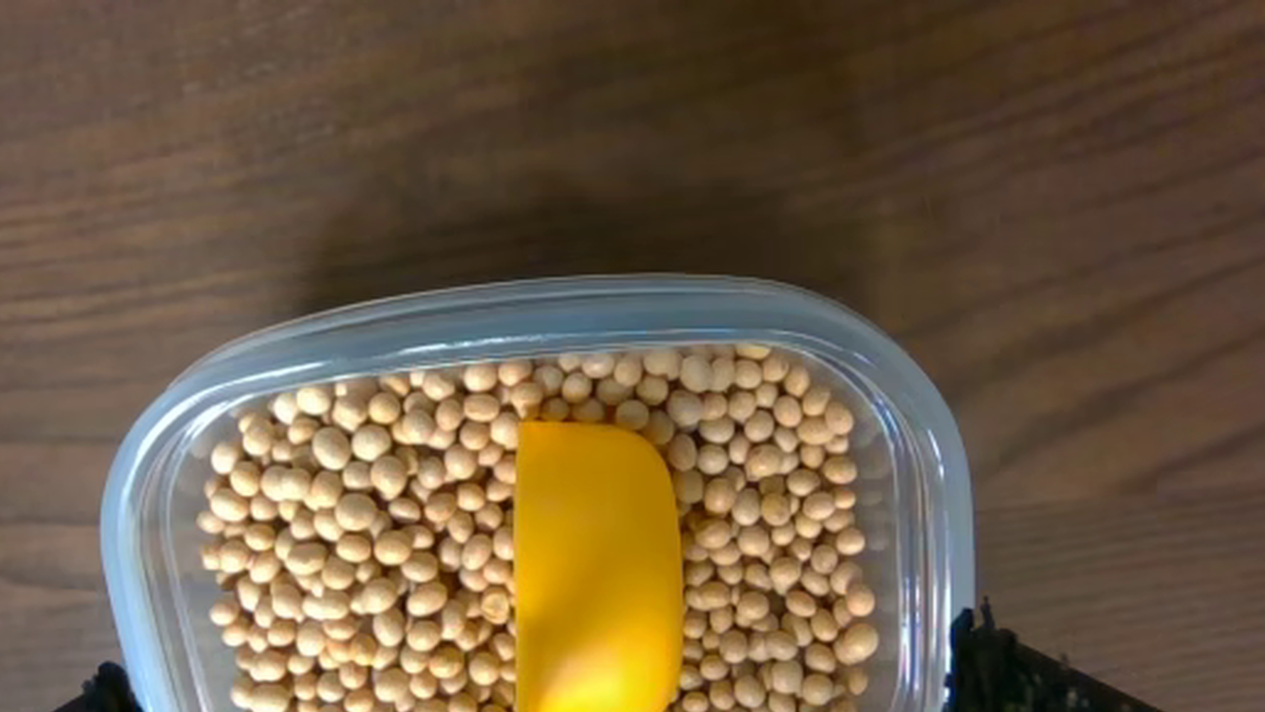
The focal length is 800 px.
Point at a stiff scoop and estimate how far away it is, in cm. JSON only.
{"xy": [598, 578], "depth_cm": 14.8}
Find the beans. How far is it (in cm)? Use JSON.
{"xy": [357, 565], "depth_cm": 16.5}
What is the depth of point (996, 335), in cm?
20.5
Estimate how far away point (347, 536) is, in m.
0.163
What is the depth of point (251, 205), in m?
0.207
